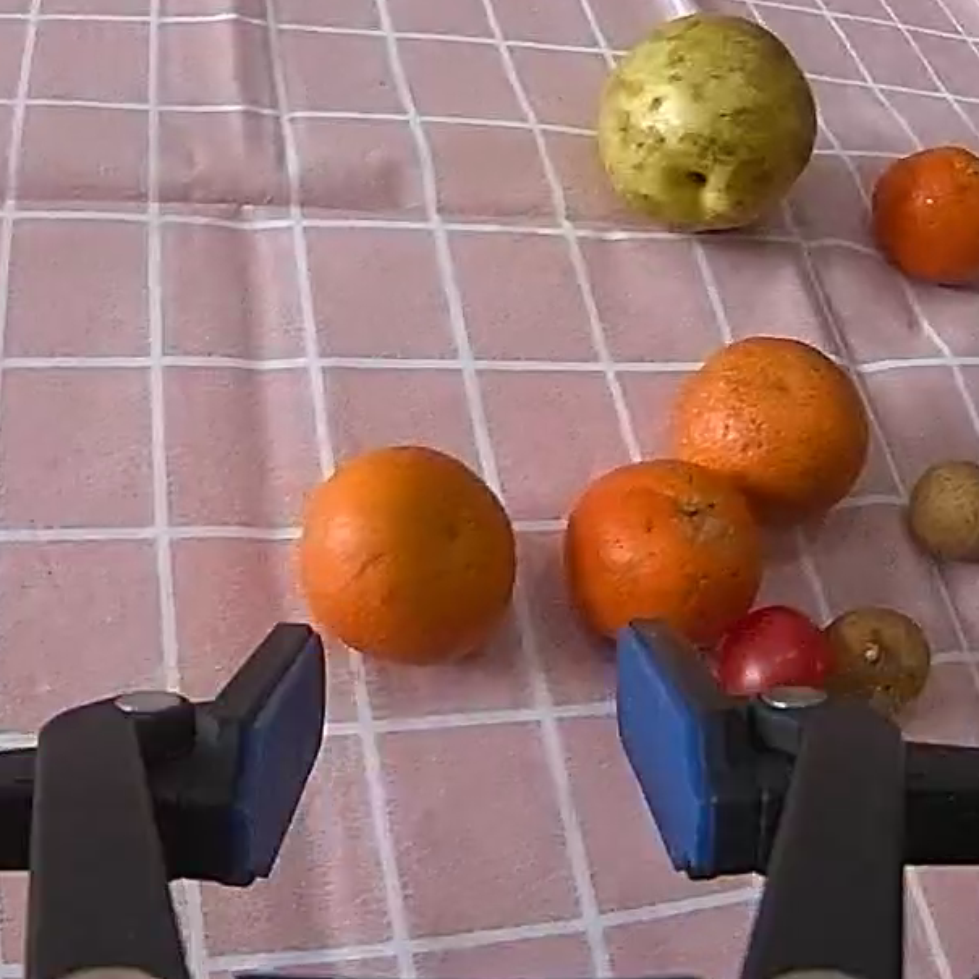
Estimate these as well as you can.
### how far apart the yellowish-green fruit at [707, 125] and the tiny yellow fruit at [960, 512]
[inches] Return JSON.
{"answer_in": 4.8}

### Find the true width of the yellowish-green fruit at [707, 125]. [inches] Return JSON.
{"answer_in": 2.4}

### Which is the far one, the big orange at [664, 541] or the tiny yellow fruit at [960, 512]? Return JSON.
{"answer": "tiny yellow fruit"}

